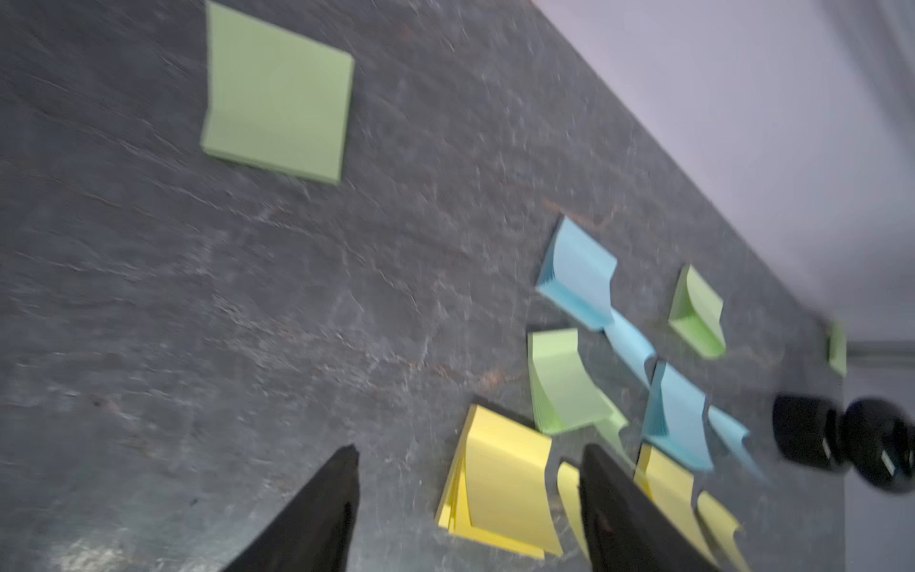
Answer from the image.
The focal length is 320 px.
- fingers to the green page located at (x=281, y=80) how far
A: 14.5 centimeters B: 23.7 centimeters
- B: 23.7 centimeters
